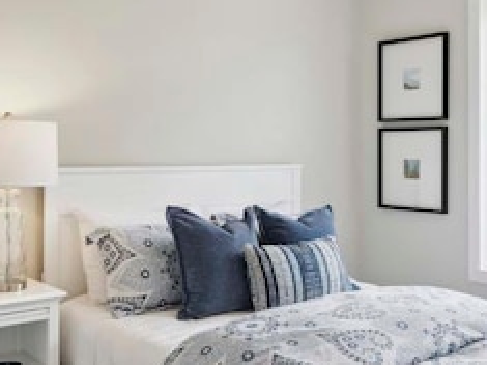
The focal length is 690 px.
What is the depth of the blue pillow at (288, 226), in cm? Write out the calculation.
Edge pixels: (256, 225), (335, 224)
True size ≈ 36.3 cm
Size in pixels = √((335 − 256)² + (225 − 224)²) = 79 px
Distance = focal length × true size ÷ size in pixels = 690 × 36.3 ÷ 79 = 317.1 cm
